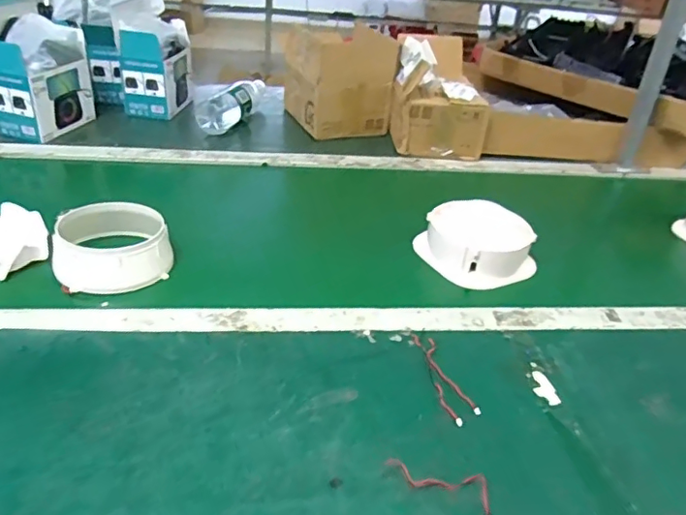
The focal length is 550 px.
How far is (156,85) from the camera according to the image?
1.022 meters

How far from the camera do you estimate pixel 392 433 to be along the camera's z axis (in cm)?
44.5

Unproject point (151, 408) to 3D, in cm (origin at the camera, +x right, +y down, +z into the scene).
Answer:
(-15.2, 12.0, 43.2)

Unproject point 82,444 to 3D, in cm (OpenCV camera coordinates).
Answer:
(-19.1, 13.8, 40.1)

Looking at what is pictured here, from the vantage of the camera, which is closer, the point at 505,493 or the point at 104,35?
the point at 505,493

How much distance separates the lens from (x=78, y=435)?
41.1 centimetres

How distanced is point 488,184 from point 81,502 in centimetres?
82.6

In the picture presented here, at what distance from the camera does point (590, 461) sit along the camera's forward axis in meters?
0.446

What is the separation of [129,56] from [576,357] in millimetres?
901

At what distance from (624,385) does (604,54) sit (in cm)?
83.5

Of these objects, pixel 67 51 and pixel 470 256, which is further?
pixel 67 51

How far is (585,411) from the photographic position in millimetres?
490

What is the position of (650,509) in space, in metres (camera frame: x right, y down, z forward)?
(0.232, 0.191, 0.412)

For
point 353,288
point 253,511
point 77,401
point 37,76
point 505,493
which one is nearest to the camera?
point 253,511

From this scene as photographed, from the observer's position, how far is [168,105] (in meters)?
1.047

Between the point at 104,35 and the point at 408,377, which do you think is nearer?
the point at 408,377

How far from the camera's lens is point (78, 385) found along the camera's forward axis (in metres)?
0.467

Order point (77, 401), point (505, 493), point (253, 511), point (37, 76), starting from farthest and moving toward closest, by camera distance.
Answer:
point (37, 76)
point (77, 401)
point (505, 493)
point (253, 511)

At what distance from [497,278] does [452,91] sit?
18.13 inches

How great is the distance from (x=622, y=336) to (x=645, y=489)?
0.657ft

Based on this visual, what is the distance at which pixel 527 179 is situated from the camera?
39.52 inches

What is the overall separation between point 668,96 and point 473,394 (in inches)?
31.26

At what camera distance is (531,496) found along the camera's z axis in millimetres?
410
